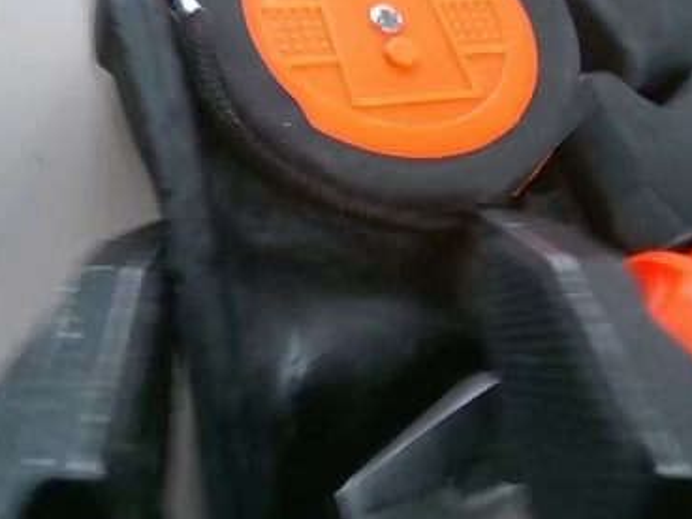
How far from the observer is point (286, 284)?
0.294ft

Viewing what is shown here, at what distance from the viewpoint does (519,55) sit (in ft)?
0.341

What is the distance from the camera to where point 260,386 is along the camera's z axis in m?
0.084

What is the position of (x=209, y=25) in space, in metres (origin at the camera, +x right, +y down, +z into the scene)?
(-0.017, -0.029, 0.090)

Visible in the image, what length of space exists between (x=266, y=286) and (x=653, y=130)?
0.064 metres

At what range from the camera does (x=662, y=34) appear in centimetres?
12.3

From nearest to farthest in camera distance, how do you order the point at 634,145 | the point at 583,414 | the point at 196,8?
the point at 583,414
the point at 196,8
the point at 634,145

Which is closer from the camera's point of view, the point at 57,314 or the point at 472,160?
the point at 57,314

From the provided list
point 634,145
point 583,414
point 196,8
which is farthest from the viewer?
point 634,145

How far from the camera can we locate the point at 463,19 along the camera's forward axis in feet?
0.338

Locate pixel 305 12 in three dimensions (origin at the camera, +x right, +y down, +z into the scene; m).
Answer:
(-0.005, -0.032, 0.095)

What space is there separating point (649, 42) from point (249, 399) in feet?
0.284

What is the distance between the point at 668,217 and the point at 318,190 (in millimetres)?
52

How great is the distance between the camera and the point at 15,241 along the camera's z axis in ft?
0.330

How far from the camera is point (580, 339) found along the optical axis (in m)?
0.069

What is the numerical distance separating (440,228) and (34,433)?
5.6 centimetres

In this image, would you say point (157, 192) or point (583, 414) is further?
point (157, 192)

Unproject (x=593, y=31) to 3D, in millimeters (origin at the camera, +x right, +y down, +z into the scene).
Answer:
(40, -37, 122)

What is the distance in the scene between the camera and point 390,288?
9.4 cm

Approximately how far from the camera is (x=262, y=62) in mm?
90

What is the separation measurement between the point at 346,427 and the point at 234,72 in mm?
44
